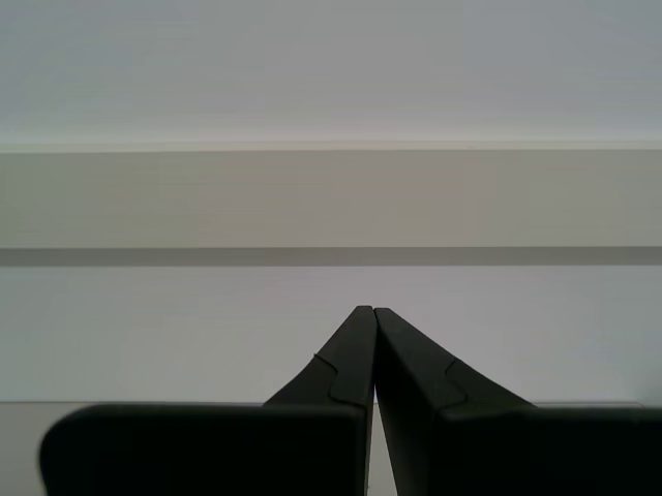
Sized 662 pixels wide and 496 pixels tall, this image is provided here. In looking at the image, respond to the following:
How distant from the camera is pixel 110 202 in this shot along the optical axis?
0.408 metres

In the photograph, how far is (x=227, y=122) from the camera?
38.7cm

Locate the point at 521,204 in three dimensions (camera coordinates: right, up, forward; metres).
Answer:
(0.180, 0.039, 0.381)

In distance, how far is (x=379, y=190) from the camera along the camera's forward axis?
1.266 ft

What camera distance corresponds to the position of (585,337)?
1.358 feet

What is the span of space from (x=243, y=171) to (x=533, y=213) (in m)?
0.278

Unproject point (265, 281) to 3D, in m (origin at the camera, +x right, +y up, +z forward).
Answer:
(-0.069, -0.038, 0.430)

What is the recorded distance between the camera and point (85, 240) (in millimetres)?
422

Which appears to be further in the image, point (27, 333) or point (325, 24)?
point (27, 333)

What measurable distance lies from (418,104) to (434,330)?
0.224 meters

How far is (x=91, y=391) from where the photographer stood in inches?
18.33

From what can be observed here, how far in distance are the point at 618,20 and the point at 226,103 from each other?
352 millimetres

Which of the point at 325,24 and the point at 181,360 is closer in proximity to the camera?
the point at 325,24

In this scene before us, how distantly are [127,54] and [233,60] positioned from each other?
0.099 meters

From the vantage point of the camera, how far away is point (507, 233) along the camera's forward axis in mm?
390

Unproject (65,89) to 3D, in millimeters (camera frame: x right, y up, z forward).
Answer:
(-253, 149, 384)

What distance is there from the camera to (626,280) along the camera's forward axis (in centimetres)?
40.2

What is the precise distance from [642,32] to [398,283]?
30.6 centimetres

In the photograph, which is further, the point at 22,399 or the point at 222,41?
the point at 22,399

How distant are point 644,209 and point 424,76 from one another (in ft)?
0.783

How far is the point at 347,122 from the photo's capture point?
38.1cm
